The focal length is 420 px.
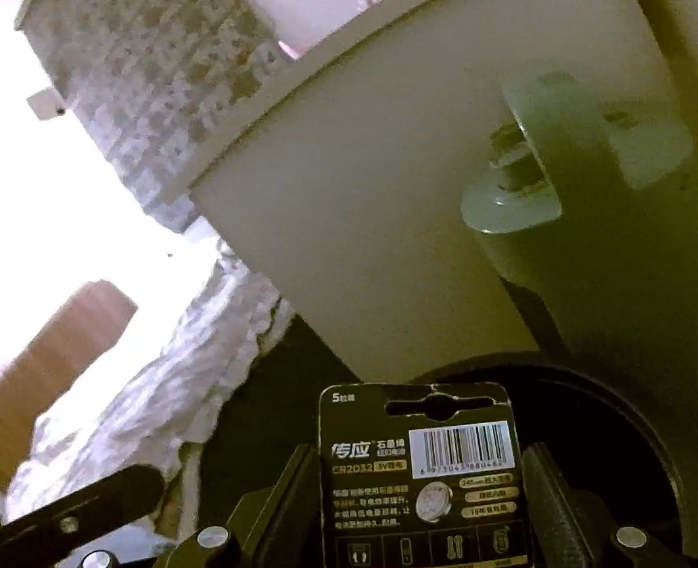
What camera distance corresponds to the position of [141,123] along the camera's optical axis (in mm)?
1833

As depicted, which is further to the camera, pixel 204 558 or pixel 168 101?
pixel 168 101

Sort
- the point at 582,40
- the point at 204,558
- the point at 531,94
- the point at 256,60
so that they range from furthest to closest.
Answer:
1. the point at 256,60
2. the point at 582,40
3. the point at 531,94
4. the point at 204,558

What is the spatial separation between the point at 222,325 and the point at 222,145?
0.603 m

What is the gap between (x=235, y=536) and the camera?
0.072m

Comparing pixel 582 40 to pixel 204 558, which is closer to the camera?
pixel 204 558

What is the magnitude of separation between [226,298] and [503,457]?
39.90 inches

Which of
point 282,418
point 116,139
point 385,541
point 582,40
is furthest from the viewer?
point 116,139

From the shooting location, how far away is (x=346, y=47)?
360 millimetres

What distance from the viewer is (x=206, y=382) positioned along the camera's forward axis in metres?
0.814

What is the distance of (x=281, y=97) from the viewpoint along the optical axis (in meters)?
0.402

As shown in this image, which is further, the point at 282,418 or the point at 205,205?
the point at 282,418

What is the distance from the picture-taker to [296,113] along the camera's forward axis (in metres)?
0.408

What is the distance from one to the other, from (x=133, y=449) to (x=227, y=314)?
0.418 metres

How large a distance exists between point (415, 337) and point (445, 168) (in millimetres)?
218

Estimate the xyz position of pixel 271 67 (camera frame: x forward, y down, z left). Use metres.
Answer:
(1.526, -0.887, 0.340)

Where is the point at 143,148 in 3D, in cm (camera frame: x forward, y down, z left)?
(191.0, -73.1, 107.5)

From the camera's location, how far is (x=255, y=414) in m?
0.791

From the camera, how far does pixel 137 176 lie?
2.022m

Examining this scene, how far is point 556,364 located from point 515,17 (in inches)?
12.48

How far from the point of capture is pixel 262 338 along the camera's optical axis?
0.924m

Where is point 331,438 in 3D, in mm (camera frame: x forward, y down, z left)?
(111, 42, 6)

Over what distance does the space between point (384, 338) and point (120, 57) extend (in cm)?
205.8
